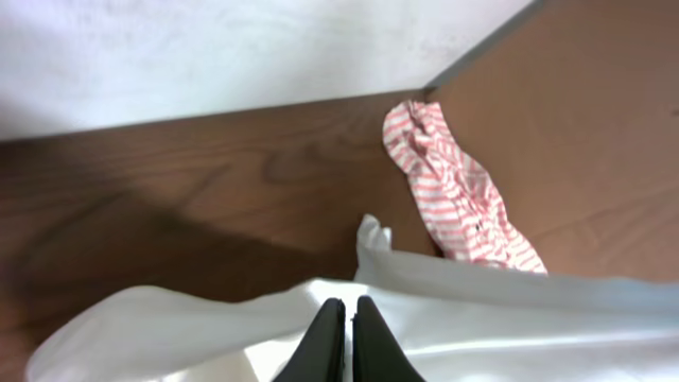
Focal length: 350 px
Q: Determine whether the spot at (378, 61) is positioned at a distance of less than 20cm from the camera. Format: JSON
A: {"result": false}
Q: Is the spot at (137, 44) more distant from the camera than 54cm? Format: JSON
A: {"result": false}
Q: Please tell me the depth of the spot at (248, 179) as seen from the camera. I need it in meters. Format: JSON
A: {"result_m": 0.395}
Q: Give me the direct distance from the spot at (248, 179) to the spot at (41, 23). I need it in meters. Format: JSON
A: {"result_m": 0.225}
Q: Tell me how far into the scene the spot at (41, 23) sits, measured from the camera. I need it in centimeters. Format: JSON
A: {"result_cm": 19.7}
